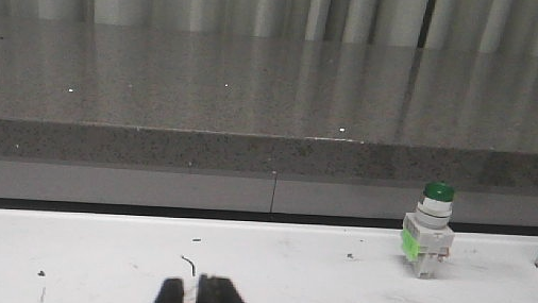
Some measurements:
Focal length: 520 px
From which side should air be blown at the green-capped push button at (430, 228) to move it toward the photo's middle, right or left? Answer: right
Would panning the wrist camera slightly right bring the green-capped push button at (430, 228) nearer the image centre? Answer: yes
